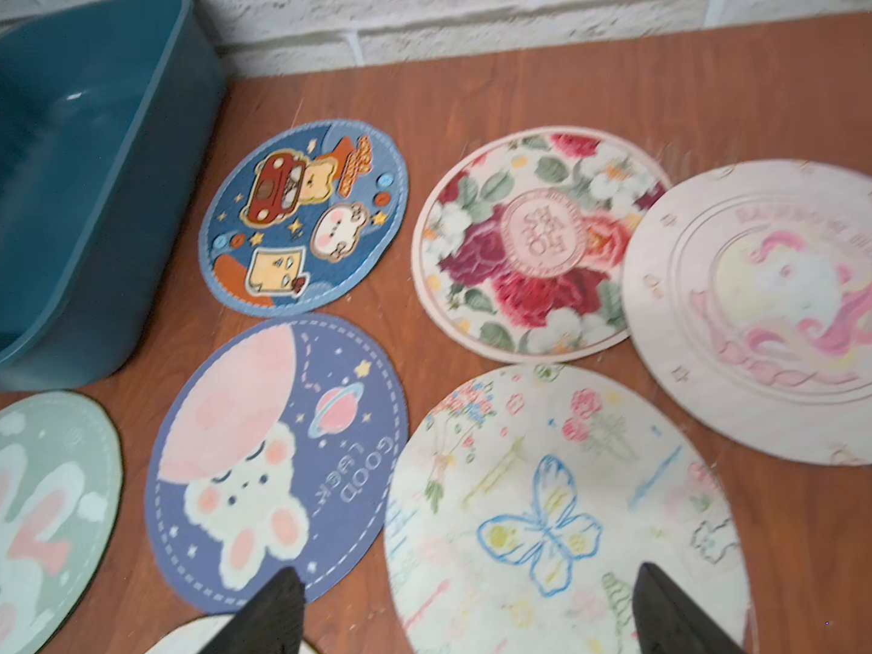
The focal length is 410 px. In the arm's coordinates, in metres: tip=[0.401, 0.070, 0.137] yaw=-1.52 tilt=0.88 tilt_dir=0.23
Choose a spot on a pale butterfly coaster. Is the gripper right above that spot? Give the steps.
Pale butterfly coaster: at (556, 523)
Going straight down, the gripper lands at: (524, 565)
Offset right in the image ≈ 0.018 m
Offset up in the image ≈ 0.018 m
Image right, in the arm's axes = (cos(yaw), sin(yaw)) = (cos(-1.52), sin(-1.52)) = (0.051, -0.999)
Image up, in the arm's axes = (-sin(yaw), cos(yaw)) = (0.999, 0.051)
Move = offset right × image right + offset up × image up = 0.018 × (0.051, -0.999) + 0.018 × (0.999, 0.051) = (0.019, -0.017) m
Target = tip + move = (0.401, 0.070) + (0.019, -0.017) = (0.420, 0.053) m
Distance to move = √(0.019² + (-0.017)²) = 0.025 m
Lined up (within 0.02 m)? 0.025 ≥ 0.02, so no
